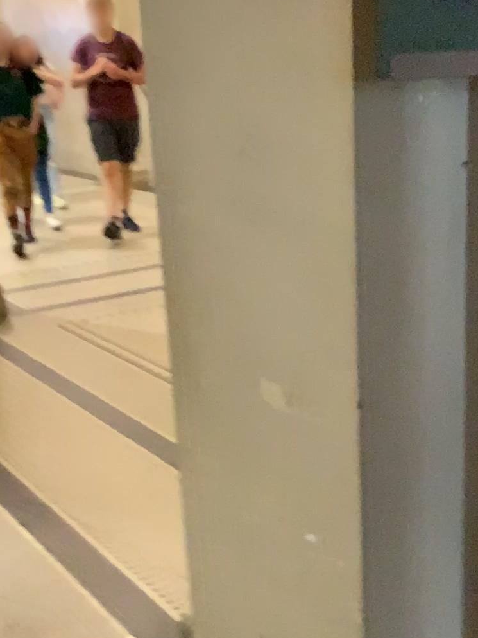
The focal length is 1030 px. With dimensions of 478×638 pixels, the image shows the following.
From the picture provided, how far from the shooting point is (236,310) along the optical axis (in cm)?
166

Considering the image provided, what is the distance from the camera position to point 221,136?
160 cm

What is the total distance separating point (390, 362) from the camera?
4.79 ft

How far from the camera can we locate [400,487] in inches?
59.6

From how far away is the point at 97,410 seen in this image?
4.32 meters

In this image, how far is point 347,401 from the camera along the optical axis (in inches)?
57.2

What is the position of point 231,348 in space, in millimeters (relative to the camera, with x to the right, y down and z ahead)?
(-12, 48, 1695)

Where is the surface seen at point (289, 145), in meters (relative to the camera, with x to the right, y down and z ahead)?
(0.07, -0.24, 1.46)

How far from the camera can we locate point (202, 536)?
1.92m

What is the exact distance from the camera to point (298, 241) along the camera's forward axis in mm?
1481

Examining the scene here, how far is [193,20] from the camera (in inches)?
63.2

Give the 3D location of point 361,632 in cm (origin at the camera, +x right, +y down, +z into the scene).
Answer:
(19, 48, 154)
